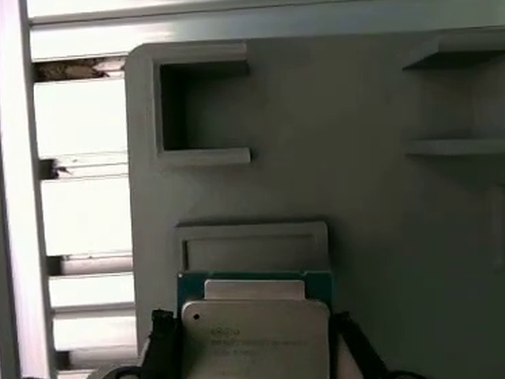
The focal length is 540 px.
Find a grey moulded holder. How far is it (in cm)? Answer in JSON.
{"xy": [474, 85], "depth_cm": 20.3}
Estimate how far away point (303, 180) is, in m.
0.209
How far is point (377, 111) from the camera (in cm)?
20.7
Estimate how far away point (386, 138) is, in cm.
20.7
